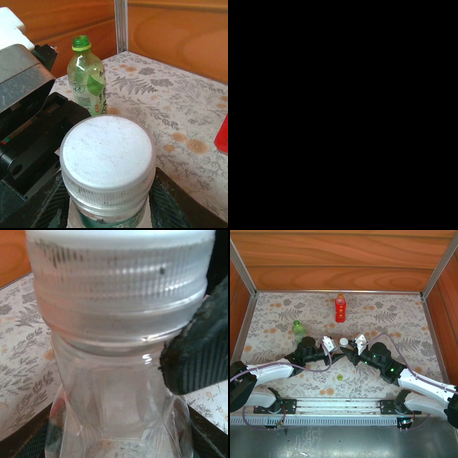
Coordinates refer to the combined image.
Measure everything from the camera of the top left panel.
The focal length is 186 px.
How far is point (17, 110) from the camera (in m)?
0.095
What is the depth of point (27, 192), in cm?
14.3
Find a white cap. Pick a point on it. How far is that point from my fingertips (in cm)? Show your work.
Where the fingertips would meet: pixel (107, 177), depth ≈ 9.6 cm
White cap: pixel (107, 152), depth ≈ 7.1 cm
Forward = object depth − fingertip depth = 7.1 − 9.6 = -2.5 cm
Right of the fingertips ≈ -0.1 cm
Down from the fingertips ≈ -1.8 cm
Straight-line distance = √(forward² + right² + down²) = √((-2.5)² + (-0.1)² + (-1.8)²) = 3.1 cm
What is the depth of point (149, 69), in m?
0.658
